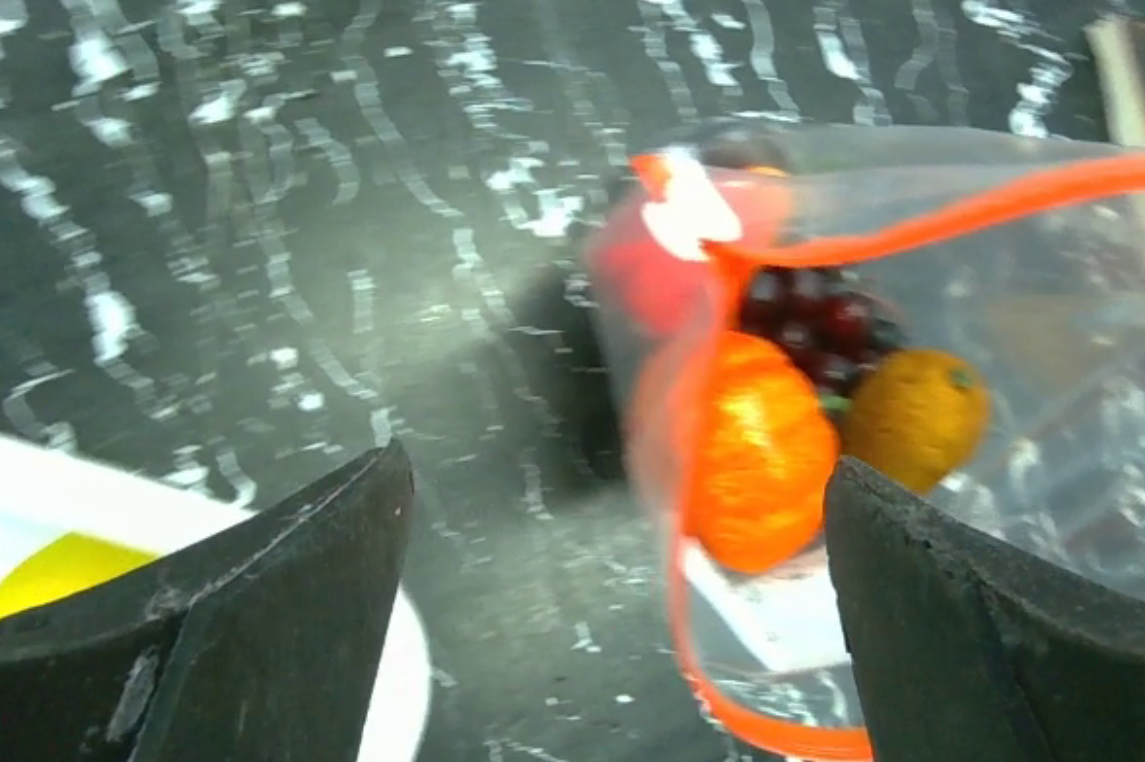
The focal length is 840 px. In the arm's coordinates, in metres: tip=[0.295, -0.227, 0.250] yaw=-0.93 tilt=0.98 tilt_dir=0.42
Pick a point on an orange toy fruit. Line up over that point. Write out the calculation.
Orange toy fruit: pixel (768, 444)
Where the gripper would land: (464, 443)
Error right in the picture ≈ 0.074 m
Error up in the picture ≈ 0.002 m
Picture right, in the arm's axes = (cos(yaw), sin(yaw)) = (cos(-0.93), sin(-0.93)) = (0.598, -0.802)
Picture up, in the arm's axes = (-sin(yaw), cos(yaw)) = (0.802, 0.598)
Move = error right · picture right + error up · picture up = 0.074 · (0.598, -0.802) + 0.002 · (0.802, 0.598) = (0.046, -0.058) m
New position = tip + move = (0.295, -0.227) + (0.046, -0.058) = (0.341, -0.285) m
Distance to move = √(0.046² + (-0.058)²) = 0.074 m
Lined up to begin with (within 0.02 m)? 0.074 ≥ 0.02, so no
